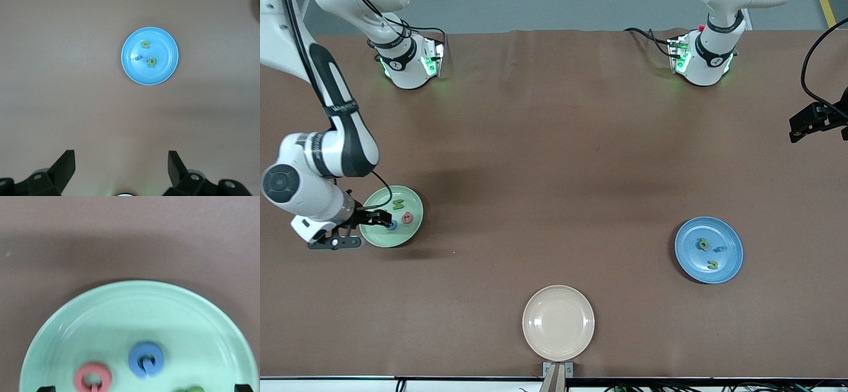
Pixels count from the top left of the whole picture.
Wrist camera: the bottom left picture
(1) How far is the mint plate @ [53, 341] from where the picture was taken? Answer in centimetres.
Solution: 24.9cm
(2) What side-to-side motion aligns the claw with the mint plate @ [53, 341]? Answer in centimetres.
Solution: 8.0cm to the left
